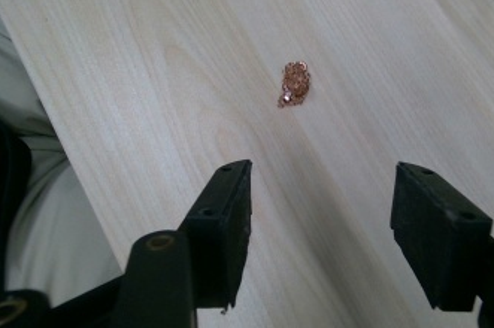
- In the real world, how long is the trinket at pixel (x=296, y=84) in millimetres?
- My estimate is 22 mm.
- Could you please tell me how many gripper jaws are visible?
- Two jaws.
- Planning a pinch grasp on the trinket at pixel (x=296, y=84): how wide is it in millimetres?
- Probably around 12 mm.
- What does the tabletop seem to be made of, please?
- It seems to be made of light-coloured wood or a wood-look laminate.
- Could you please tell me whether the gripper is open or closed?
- The gripper is open.
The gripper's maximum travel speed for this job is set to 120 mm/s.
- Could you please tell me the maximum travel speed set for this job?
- The maximum travel speed is set to 120 mm/s.
